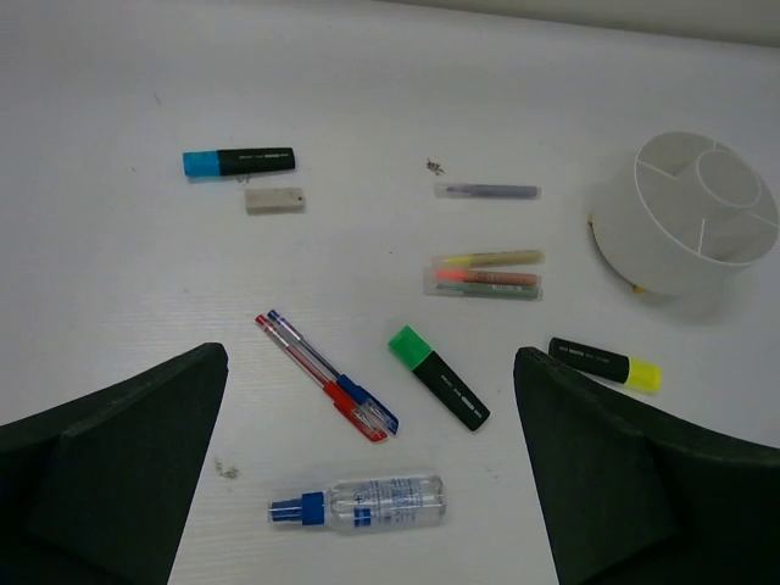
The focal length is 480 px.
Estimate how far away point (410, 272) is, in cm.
45.7
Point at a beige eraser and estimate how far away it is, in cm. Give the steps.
Location: (261, 200)
Opposite edges: (245, 202), (304, 199)
Span in the image = sqrt((304 - 245)^2 + (202 - 199)^2) = 59 px
True span ≈ 5.5 cm
Distance from the camera = focal length * true span / span in the image = 480 * 5.5 / 59 = 44.7 cm
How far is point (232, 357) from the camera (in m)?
0.399
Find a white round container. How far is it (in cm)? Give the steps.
Location: (686, 216)
Opposite edges: (629, 165), (735, 271)
Span in the image = sqrt((735 - 629)^2 + (271 - 165)^2) = 150 px
True span ≈ 12.9 cm
Distance from the camera = focal length * true span / span in the image = 480 * 12.9 / 150 = 41.3 cm
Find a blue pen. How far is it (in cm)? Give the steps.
Location: (358, 393)
Opposite edges: (267, 314), (398, 428)
Span in the image = sqrt((398 - 267)^2 + (428 - 314)^2) = 174 px
True span ≈ 14.9 cm
Distance from the camera = focal length * true span / span in the image = 480 * 14.9 / 174 = 41.1 cm
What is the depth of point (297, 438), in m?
0.383
